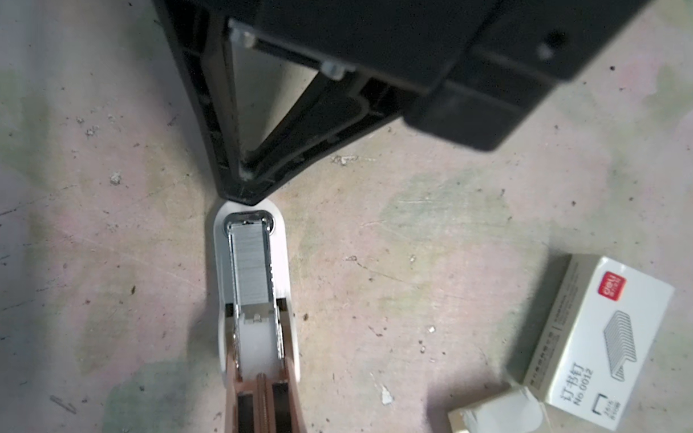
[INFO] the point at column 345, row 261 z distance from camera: 15.6 cm.
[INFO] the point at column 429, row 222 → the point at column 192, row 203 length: 9.5 cm.
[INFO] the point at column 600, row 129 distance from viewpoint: 17.7 cm.
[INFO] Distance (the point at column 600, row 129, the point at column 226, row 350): 16.6 cm.
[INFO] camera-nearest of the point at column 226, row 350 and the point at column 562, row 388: The point at column 226, row 350.
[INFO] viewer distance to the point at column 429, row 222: 16.3 cm.
